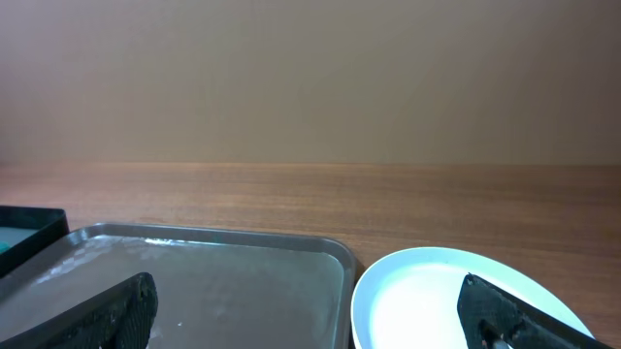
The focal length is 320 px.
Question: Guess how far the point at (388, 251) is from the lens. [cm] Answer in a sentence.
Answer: The point at (388, 251) appears at a camera distance of 38.2 cm.

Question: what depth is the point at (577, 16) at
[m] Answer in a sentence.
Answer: The distance between the lens and the point at (577, 16) is 0.450 m.

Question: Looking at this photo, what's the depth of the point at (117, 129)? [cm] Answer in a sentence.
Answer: The point at (117, 129) appears at a camera distance of 69.2 cm.

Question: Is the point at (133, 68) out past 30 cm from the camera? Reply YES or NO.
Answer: YES

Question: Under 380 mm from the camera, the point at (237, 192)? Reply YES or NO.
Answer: NO

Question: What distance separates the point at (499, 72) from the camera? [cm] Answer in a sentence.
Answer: The estimated depth of the point at (499, 72) from the camera is 50.0 cm.

